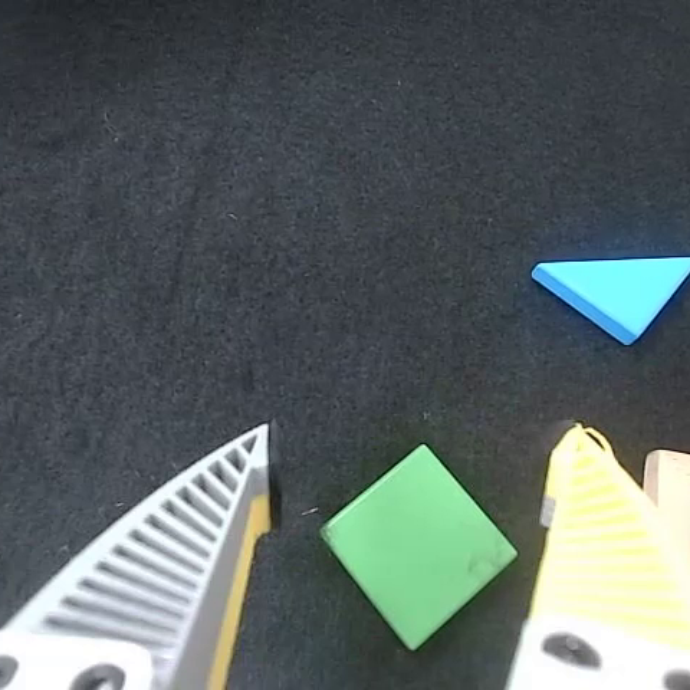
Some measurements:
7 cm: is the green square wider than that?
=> No
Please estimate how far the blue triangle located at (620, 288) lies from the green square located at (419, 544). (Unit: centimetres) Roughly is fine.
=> 9
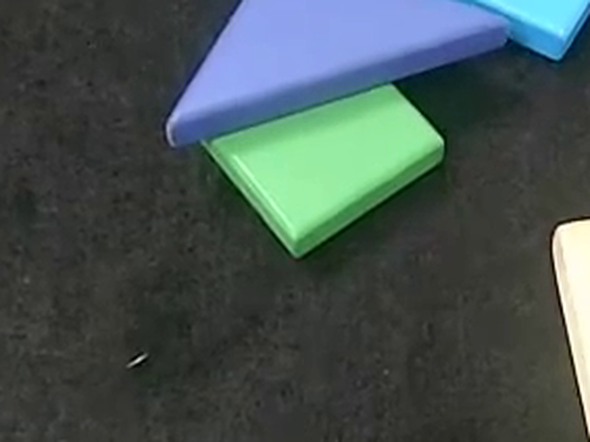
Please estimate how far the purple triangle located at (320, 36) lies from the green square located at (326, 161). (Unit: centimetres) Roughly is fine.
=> 2
